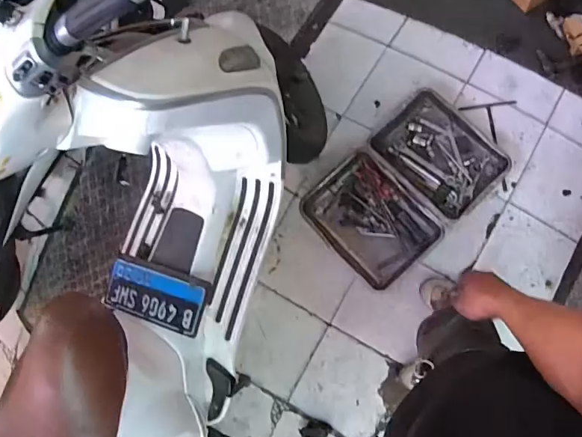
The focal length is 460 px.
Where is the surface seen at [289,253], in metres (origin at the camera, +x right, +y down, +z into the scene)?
(-0.006, 0.107, 1.424)

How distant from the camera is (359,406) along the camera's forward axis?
4.234ft

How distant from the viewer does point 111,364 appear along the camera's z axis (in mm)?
752

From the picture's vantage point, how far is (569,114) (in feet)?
4.152

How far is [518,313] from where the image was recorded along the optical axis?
1.543 feet

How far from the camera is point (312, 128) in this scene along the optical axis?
1311mm

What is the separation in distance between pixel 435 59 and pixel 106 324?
4.087 feet

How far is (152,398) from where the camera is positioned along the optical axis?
3.010 feet

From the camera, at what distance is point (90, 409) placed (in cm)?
71.1

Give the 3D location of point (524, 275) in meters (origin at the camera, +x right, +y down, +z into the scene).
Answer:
(0.681, 0.159, 1.214)

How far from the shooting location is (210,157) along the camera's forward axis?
974 mm

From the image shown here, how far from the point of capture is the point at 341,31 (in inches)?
60.07

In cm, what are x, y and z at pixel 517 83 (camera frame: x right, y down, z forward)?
(71.2, -46.4, 133.0)

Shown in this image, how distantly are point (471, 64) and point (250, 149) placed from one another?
34.39 inches
